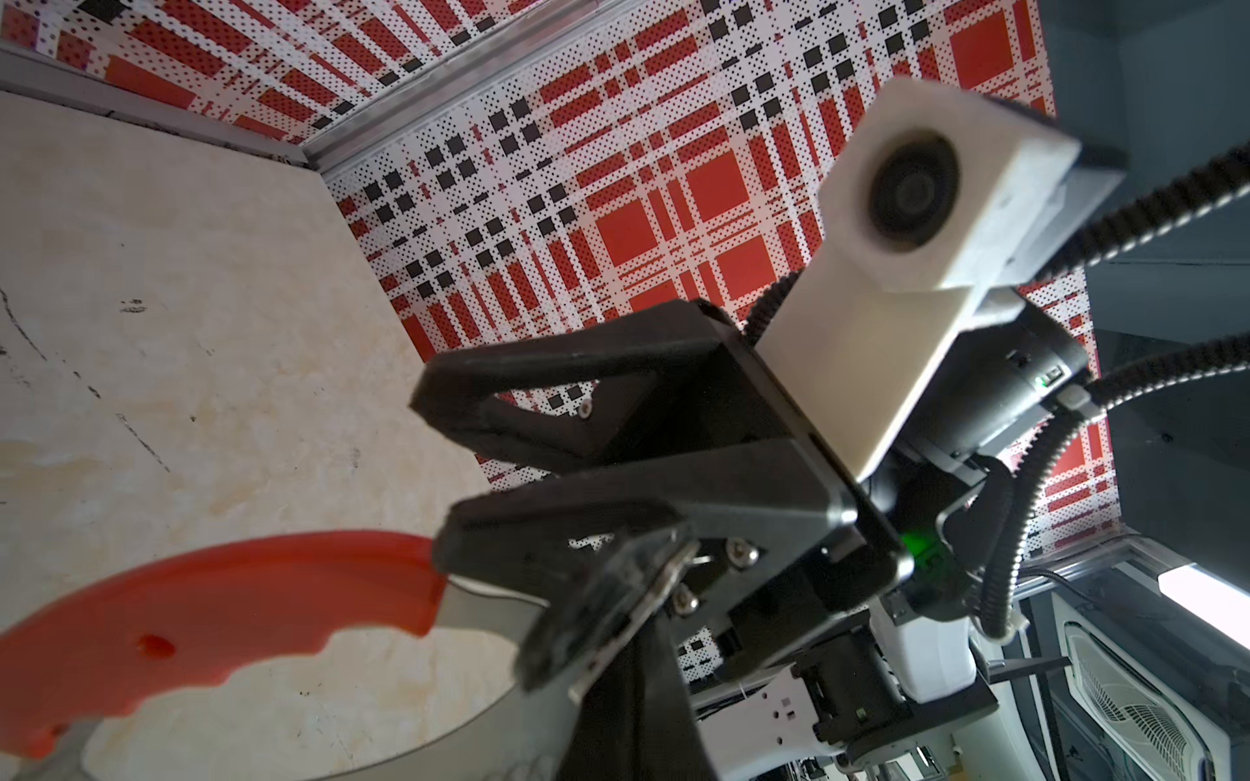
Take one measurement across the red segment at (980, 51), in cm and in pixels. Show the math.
Actual span ≈ 7.0 cm
Edges: (954, 57), (1009, 45)
Span in pixels = √((1009 - 954)² + (57 - 45)²) = 56 px
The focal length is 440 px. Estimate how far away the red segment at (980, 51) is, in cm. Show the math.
Depth = focal length · actual span / span in pixels = 440 · 7.0 / 56 = 55.0 cm
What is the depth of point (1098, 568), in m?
0.745
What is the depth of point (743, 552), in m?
0.098
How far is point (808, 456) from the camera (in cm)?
11.0
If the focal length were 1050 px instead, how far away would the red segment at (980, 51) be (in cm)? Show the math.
Depth = focal length · actual span / span in pixels = 1050 · 7.0 / 56 = 131.2 cm
